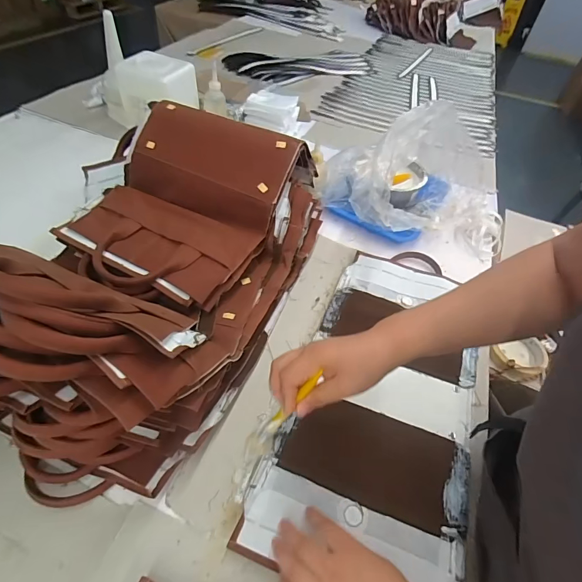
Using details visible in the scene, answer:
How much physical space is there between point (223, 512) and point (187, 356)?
0.19 meters

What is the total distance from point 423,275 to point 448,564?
44.7cm

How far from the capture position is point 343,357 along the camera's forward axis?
1.188 ft

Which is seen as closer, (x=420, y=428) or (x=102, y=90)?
(x=420, y=428)

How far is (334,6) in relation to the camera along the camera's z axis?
2295 millimetres

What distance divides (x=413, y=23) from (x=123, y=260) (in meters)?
2.14

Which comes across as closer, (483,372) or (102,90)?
(483,372)

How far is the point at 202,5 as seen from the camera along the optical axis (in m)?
1.98

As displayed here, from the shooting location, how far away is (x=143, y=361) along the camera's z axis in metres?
0.36

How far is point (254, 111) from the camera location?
100.4 cm

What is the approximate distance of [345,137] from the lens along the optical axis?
43.11 inches

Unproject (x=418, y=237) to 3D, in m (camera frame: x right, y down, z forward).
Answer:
(0.267, -0.113, 0.773)

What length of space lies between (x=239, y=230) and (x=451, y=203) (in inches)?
20.65

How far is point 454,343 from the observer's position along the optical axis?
0.37 m

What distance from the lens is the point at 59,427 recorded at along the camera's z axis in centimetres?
36.7

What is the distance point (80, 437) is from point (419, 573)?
1.250 feet

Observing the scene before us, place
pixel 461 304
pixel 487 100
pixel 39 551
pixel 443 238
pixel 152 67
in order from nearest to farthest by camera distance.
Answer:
pixel 461 304 → pixel 39 551 → pixel 443 238 → pixel 152 67 → pixel 487 100

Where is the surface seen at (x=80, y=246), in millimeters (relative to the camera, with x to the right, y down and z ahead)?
(-300, -63, 531)

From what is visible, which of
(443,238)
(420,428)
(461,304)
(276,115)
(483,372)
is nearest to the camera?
(461,304)

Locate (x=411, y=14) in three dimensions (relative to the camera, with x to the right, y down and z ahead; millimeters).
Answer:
(632, -1444, 1912)

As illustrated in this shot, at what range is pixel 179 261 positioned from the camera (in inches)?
20.76

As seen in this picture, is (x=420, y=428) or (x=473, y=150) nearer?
(x=420, y=428)

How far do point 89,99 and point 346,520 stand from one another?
1.19m
